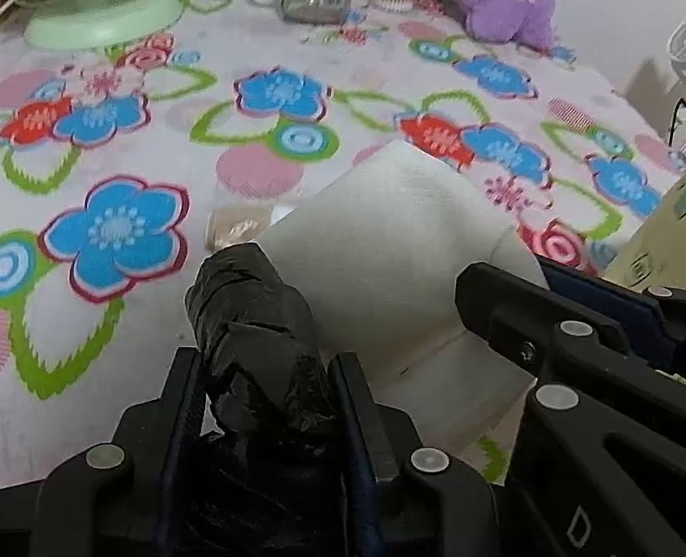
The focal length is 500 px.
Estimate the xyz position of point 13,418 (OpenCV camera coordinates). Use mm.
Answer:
(-136, 63, 173)

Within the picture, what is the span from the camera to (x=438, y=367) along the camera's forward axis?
0.140m

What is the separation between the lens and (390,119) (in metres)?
0.359

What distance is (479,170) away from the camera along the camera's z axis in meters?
0.331

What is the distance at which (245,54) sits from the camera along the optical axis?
0.405 m

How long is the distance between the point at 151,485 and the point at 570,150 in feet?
1.301

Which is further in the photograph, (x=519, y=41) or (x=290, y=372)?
(x=519, y=41)

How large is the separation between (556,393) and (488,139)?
0.320m

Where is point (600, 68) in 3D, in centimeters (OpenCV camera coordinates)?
(46.1, -34.4, 73.4)

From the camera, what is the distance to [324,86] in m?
0.378

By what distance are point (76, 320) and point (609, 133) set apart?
0.453m

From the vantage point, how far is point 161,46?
1.318 feet

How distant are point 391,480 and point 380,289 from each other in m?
0.071

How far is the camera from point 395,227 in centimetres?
14.2

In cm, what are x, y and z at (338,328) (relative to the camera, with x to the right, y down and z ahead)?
(-0.1, 1.4, 13.7)

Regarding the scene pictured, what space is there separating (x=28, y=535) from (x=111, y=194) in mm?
243

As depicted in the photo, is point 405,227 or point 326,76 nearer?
point 405,227

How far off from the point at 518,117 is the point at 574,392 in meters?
0.370

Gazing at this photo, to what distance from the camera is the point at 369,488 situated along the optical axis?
0.074 m

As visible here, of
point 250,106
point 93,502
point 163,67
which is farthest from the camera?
point 163,67

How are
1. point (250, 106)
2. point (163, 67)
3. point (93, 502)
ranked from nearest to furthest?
point (93, 502), point (250, 106), point (163, 67)

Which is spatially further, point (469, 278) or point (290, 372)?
point (469, 278)

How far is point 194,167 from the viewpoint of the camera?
0.959ft
